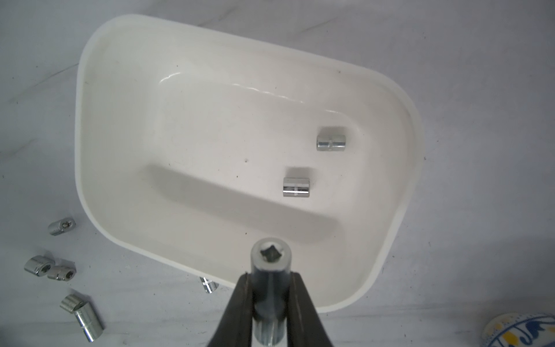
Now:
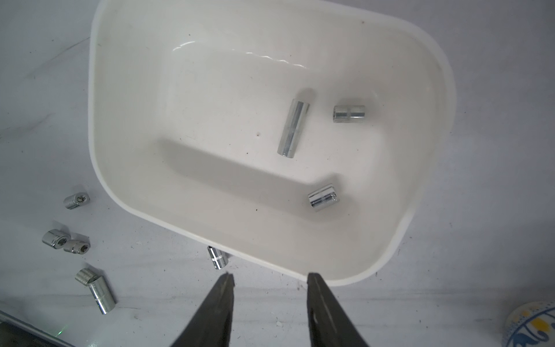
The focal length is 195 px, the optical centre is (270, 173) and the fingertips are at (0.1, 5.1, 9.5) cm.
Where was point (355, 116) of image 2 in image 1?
[337, 145]
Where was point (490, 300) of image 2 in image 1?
[467, 313]
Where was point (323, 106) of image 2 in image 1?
[306, 134]
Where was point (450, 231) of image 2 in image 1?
[429, 250]
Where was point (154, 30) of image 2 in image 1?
[141, 64]
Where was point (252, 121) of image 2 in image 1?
[239, 148]
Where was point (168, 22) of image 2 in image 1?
[156, 54]
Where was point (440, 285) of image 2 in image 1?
[422, 300]
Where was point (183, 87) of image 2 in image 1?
[172, 115]
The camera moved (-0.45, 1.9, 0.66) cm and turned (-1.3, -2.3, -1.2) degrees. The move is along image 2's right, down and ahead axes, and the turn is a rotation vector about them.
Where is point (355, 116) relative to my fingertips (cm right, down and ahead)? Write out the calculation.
Same point in image 1: (337, 145)
Lens distortion: small, but non-square pixels can throw off triangulation
Depth by eye ≈ 16.6 cm
Right of the camera ≈ 7.3 cm
Down from the camera ≈ -4.6 cm
From the fingertips = (right, down, depth) - fingertips = (7.3, -4.6, 16.6) - (0.1, 5.1, 9.5) = (7.2, -9.7, 7.1) cm
Would the fingertips close on that exact spot? no
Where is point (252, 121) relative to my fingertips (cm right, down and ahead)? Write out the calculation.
Same point in image 1: (239, 148)
Lens distortion: small, but non-square pixels can throw off triangulation
Depth by eye ≈ 19.3 cm
Right of the camera ≈ -1.9 cm
Down from the camera ≈ -4.8 cm
From the fingertips = (right, down, depth) - fingertips = (-1.9, -4.8, 19.3) - (0.1, 5.1, 9.5) = (-2.0, -9.9, 9.8) cm
Would the fingertips close on that exact spot? no
